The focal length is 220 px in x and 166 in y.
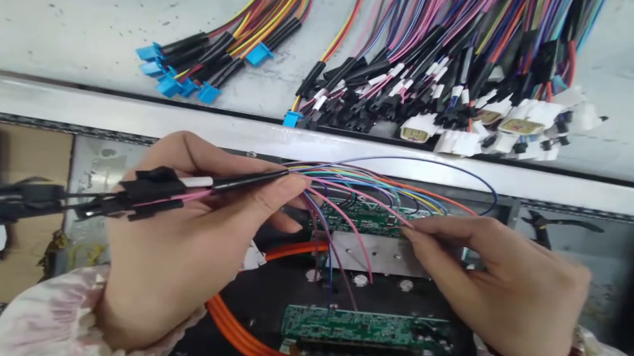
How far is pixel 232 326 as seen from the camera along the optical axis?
15.7cm

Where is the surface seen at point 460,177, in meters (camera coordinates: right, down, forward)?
(0.135, 0.000, 0.221)

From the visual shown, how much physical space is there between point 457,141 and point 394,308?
0.214 m

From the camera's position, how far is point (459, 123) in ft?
0.677

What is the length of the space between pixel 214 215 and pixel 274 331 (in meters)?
0.182

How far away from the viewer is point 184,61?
0.690 ft

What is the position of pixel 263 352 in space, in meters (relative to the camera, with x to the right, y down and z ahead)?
(-0.044, 0.190, 0.159)

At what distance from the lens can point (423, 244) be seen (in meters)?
0.152

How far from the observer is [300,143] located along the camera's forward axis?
0.198 m

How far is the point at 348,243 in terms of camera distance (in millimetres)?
169

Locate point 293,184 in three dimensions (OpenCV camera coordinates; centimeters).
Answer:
(-1.3, 0.5, 11.7)

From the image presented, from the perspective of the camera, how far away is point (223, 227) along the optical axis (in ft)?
0.305

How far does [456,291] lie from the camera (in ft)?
0.440

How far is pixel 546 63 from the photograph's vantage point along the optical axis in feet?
0.679
